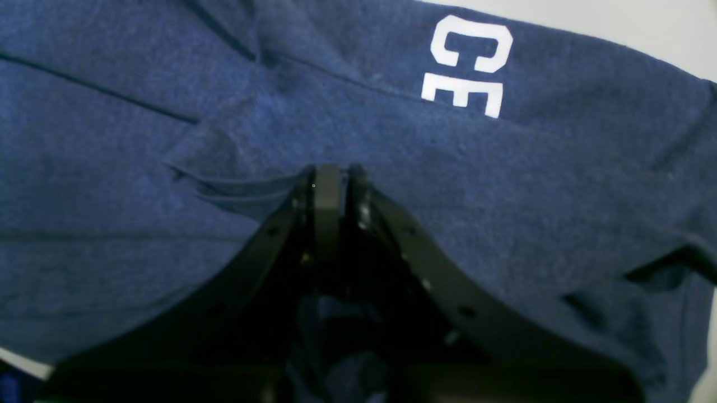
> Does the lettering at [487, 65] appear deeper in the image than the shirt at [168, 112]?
Yes.
